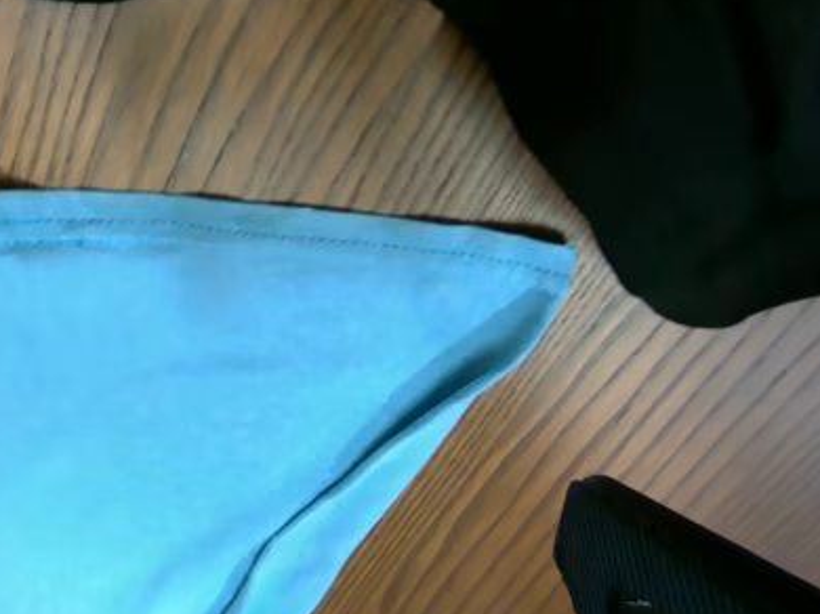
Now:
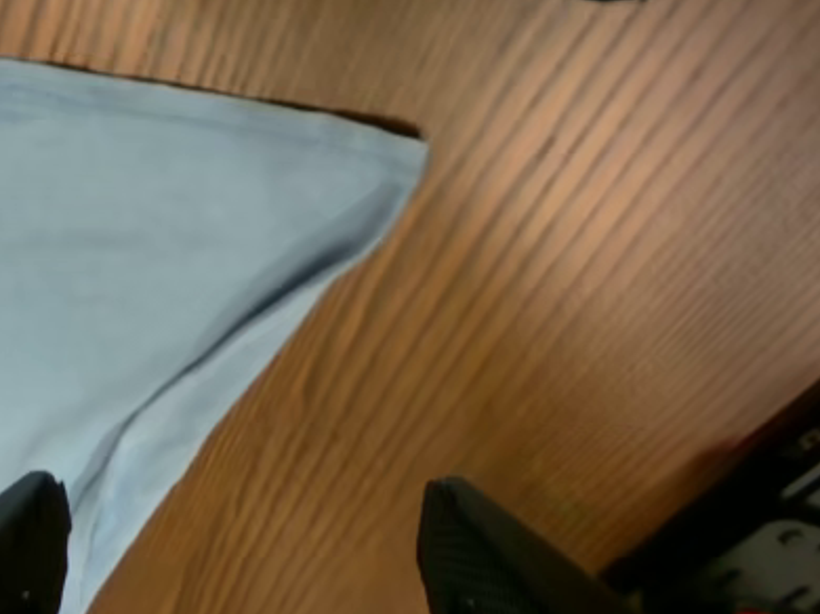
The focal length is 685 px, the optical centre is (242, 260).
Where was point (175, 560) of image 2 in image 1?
out of view
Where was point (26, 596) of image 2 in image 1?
on the gripper
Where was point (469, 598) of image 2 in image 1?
on the gripper
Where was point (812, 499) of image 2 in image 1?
out of view
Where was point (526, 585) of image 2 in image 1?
on the gripper
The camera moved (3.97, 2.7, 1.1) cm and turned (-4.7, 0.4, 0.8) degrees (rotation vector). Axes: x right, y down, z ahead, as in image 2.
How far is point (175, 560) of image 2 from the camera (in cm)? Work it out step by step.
In image 1: out of view, so can't triangulate
Depth by eye ~ 34.6 cm
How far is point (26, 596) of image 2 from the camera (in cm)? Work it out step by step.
In image 1: it moves with the camera, so can't triangulate
Depth by eye ~ 8.1 cm
